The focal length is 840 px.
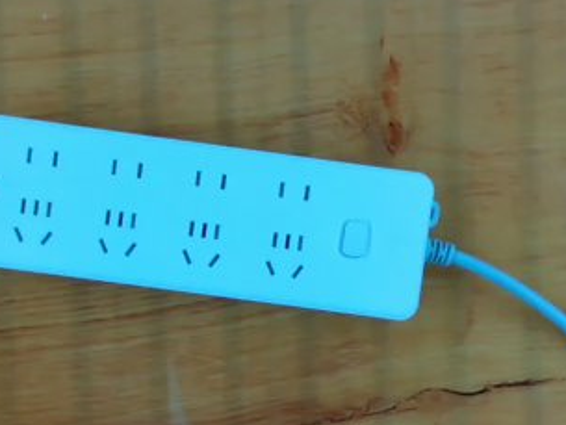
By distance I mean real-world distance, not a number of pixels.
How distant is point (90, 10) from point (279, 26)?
0.329 feet

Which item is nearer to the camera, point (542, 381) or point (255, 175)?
point (255, 175)

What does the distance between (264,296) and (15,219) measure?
12.9 cm

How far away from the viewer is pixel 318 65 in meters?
0.451

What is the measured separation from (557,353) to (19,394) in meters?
0.287

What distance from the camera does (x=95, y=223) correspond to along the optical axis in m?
0.410

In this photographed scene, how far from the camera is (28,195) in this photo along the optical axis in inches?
16.07

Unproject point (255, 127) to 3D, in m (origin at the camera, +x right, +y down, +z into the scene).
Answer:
(-0.015, -0.045, 0.447)

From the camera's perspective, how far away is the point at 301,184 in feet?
1.377

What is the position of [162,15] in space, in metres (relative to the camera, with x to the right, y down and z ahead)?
(-0.064, -0.104, 0.445)

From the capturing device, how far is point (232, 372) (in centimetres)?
44.2

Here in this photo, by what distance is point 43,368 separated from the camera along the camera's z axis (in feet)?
1.425

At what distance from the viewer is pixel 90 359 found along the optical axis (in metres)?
0.437

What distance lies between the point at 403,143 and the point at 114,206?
0.515 ft

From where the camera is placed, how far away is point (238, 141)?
44.7 cm

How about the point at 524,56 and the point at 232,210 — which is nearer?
the point at 232,210

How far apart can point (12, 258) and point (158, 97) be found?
0.374 ft

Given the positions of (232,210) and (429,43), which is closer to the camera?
(232,210)

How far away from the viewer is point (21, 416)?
433mm

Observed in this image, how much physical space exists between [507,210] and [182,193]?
174mm

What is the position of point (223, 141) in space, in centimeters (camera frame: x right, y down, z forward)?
(-3.2, -3.7, 44.6)
